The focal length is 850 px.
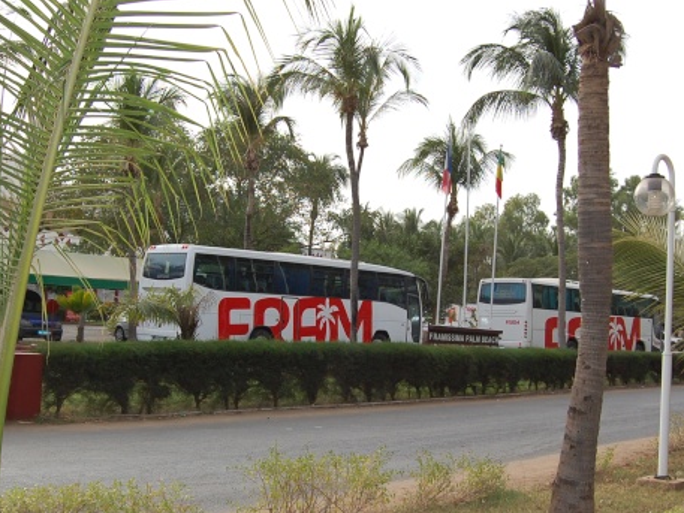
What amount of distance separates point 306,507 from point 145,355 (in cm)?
850

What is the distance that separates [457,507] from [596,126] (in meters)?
3.34

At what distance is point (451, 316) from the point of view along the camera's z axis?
38341mm

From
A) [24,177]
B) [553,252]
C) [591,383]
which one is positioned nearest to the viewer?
[24,177]

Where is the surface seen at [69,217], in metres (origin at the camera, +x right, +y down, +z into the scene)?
(-1.02, -0.14, 3.19)

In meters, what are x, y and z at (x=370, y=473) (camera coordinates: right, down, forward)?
(0.21, 1.64, 6.33)

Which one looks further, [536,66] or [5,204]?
[536,66]

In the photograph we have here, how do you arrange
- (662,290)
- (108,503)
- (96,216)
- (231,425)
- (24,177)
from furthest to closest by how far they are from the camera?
(231,425) → (662,290) → (108,503) → (96,216) → (24,177)

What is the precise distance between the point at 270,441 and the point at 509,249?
57393mm

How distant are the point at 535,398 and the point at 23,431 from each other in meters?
13.4

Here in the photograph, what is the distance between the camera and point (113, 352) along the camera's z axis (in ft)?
44.6

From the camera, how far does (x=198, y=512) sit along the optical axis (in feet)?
20.5

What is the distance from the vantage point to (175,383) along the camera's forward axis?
1449 cm

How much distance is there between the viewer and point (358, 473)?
20.5 feet

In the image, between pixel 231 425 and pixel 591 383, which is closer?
pixel 591 383

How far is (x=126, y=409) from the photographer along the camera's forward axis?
13.9m

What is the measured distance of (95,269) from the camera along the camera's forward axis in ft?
103

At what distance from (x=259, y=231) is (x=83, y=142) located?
35099 millimetres

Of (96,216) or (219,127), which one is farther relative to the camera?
(96,216)

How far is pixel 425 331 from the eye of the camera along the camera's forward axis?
25.8 m

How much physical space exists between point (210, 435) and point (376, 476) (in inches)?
255

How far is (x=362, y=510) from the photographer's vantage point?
647cm

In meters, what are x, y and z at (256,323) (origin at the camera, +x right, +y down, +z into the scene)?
(-2.35, 1.86, 23.24)
